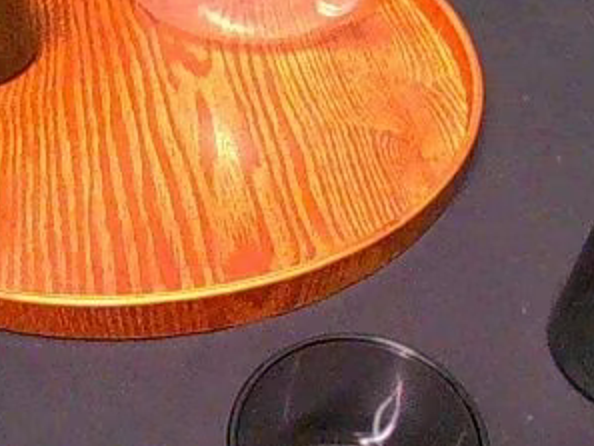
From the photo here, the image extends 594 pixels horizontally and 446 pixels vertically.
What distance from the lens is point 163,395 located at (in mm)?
262

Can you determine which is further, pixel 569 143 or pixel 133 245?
pixel 569 143

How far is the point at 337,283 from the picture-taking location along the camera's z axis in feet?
0.969

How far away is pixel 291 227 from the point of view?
31.8 cm

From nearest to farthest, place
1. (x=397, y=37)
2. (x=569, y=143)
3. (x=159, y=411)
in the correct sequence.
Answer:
(x=159, y=411)
(x=569, y=143)
(x=397, y=37)

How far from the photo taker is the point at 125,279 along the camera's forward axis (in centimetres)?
29.3

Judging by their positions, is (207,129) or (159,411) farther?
(207,129)

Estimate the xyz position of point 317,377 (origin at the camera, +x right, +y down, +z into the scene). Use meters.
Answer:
(0.006, 0.045, 0.226)

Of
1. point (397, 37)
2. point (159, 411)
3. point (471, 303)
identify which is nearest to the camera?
point (159, 411)

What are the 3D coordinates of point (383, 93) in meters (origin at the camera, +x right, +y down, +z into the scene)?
(0.042, -0.062, 0.387)

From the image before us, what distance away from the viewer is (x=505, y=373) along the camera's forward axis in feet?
0.913

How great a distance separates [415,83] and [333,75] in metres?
0.041

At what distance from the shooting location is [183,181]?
0.334m

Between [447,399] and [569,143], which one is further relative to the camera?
[569,143]

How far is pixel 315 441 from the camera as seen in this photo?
0.246 meters

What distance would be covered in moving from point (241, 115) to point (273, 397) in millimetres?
178

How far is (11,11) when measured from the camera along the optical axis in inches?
14.24

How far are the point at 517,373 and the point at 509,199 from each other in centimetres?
9.3

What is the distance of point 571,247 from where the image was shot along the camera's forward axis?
0.326 m

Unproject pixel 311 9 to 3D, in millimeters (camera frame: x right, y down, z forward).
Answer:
(7, -102, 387)

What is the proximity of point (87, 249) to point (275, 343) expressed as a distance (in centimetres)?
8.2

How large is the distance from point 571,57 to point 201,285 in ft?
0.835

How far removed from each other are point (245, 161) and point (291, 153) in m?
0.021
